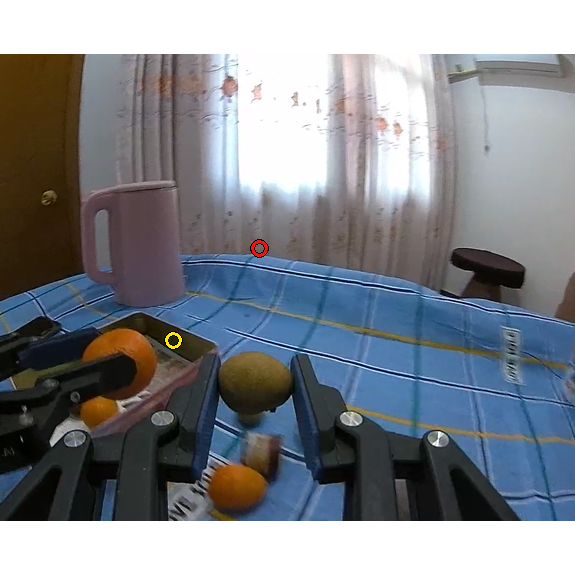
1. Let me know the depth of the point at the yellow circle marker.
339 mm
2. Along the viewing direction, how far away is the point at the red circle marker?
1338 mm
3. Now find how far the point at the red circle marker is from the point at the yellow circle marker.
1028 mm
